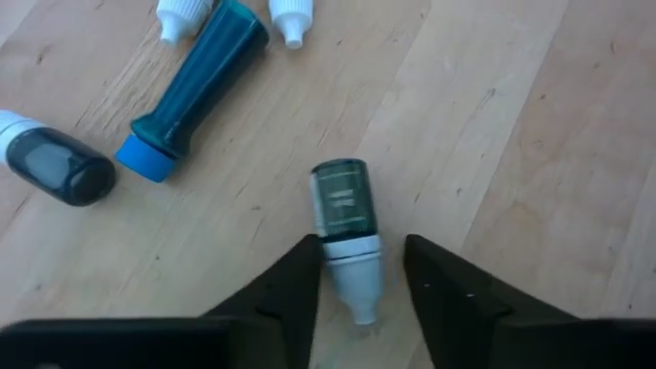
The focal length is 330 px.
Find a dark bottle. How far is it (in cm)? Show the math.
Position in the image: (46, 157)
Edges: (36, 185), (64, 134)
Span in pixels = √((64 − 36)² + (185 − 134)²) = 58 px
True span ≈ 1.7 cm
Depth = focal length × true span ÷ span in pixels = 330 × 1.7 ÷ 58 = 9.7 cm
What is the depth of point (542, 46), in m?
0.112
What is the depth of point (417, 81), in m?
0.112
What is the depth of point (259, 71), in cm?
11.4
